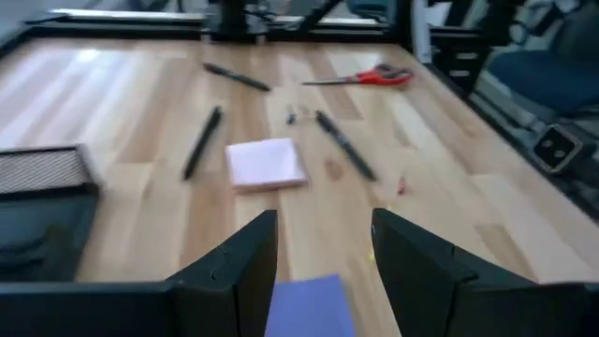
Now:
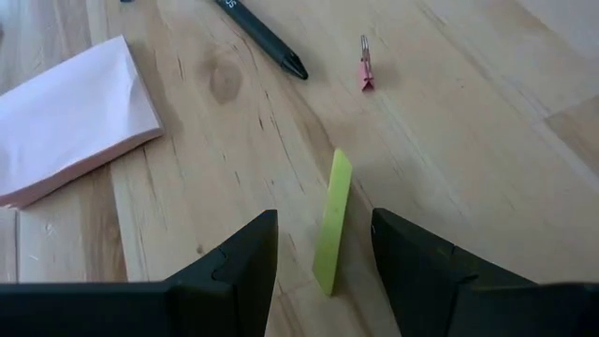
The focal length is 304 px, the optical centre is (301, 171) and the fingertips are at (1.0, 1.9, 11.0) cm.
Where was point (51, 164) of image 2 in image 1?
[257, 180]
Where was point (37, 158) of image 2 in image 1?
[250, 176]
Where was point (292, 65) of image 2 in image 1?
[367, 174]
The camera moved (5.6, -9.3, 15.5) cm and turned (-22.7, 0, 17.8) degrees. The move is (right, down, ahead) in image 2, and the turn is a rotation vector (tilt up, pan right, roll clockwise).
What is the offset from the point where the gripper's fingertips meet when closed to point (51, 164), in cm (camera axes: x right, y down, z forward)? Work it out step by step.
In image 1: (257, 180)
Lens distortion: small
Corrected for the turn = (257, 180) rotated by (22.7, 0, -17.8) degrees = (240, 71)
Disparity in x = 240 - 51 = 189 px
Pixels from centre = 240 - 301 = -61 px
Depth = (focal length * move right - pixels from centre * move ahead) / disparity = (304 * 5.6 - (-61) * 15.5) / 189 = (1702.4 - (-945.5)) / 189 = 2647.9 / 189 = 14.0 cm
Right of the camera: about -11.7 cm
Down from the camera: about -0.3 cm
From the fingertips = (right, down, depth) - fingertips = (-11.7, -0.3, 14.0) - (1.0, 1.9, 11.0) = (-12.7, -2.2, 3.0) cm
Between the fingers? no
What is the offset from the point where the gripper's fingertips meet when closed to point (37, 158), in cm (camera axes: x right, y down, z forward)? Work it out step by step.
In image 1: (250, 176)
Lens distortion: small
Corrected for the turn = (250, 176) rotated by (22.7, 0, -17.8) degrees = (231, 69)
Disparity in x = 231 - 37 = 194 px
Pixels from centre = 231 - 301 = -70 px
Depth = (focal length * move right - pixels from centre * move ahead) / disparity = (304 * 5.6 - (-70) * 15.5) / 194 = (1702.4 - (-1085)) / 194 = 2787.4 / 194 = 14.4 cm
Right of the camera: about -12.7 cm
Down from the camera: about -0.6 cm
From the fingertips = (right, down, depth) - fingertips = (-12.7, -0.6, 14.4) - (1.0, 1.9, 11.0) = (-13.7, -2.5, 3.4) cm
Between the fingers? no
